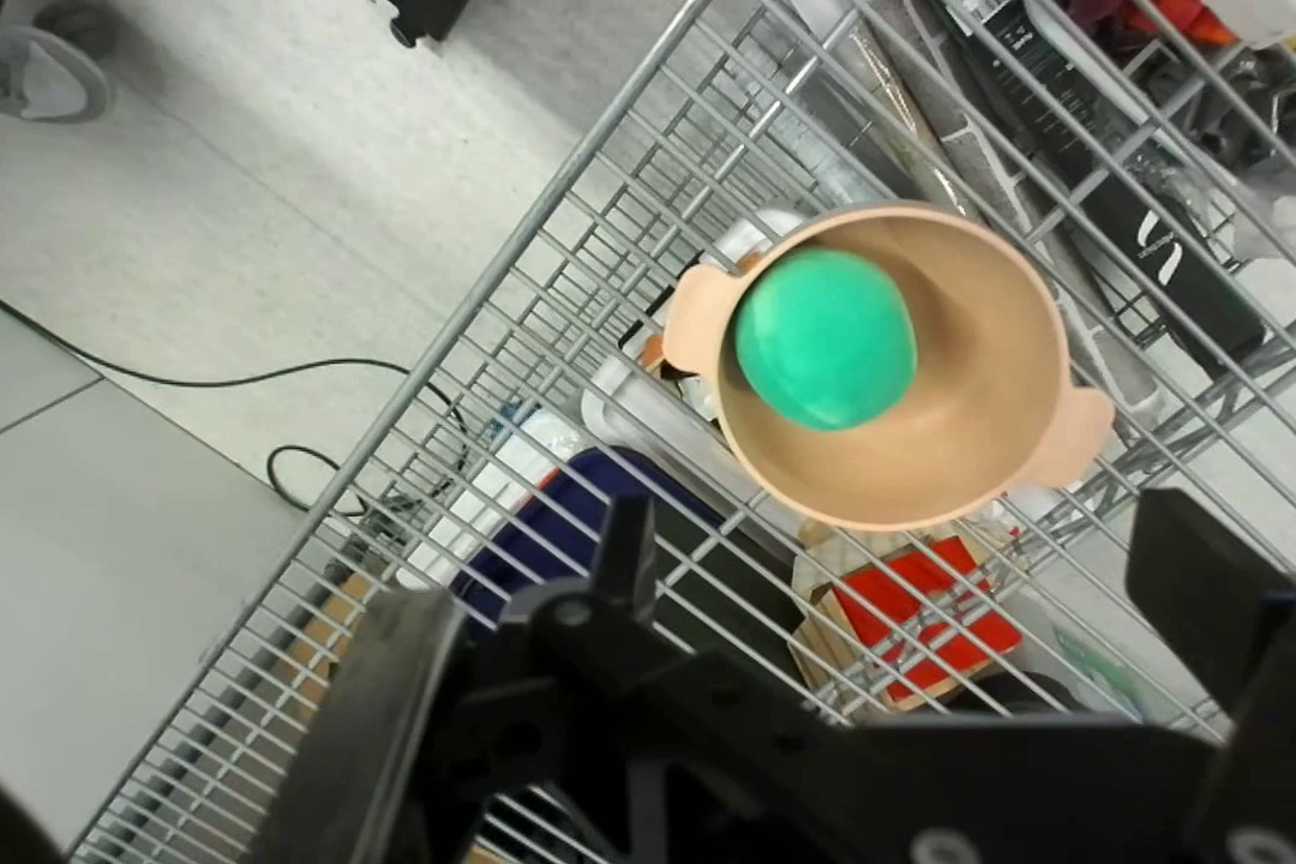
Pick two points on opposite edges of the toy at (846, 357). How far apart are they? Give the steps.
Real span ≈ 5.8 cm
Opposite edges: (761, 280), (897, 402)
Apparent span = sqrt((897 - 761)^2 + (402 - 280)^2) = 183 px
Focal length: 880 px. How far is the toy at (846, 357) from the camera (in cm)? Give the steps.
Distance = focal length * real span / apparent span = 880 * 5.8 / 183 = 27.9 cm
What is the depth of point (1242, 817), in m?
0.07
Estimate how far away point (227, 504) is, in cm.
125.2
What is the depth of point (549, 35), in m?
0.98
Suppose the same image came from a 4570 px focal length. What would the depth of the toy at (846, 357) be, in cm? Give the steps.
Distance = focal length * real span / apparent span = 4570 * 5.8 / 183 = 144.8 cm
